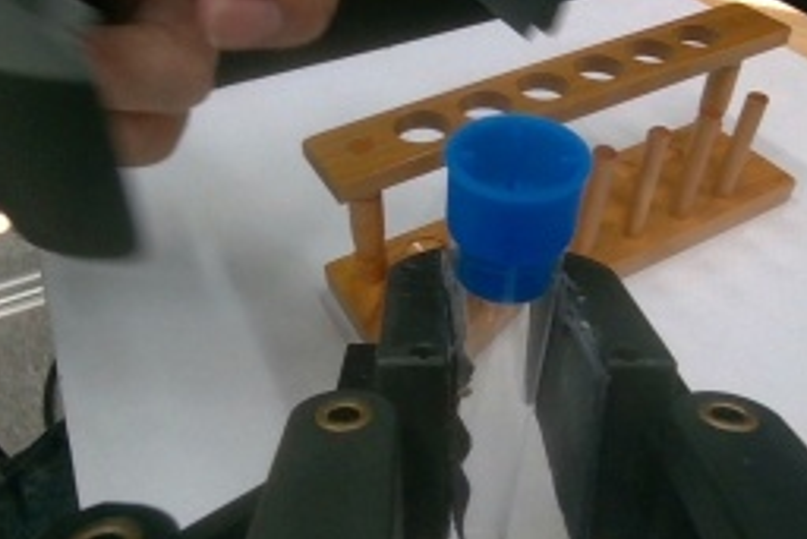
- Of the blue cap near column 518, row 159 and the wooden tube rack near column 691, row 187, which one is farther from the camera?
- The wooden tube rack
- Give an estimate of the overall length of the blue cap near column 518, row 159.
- 2 cm
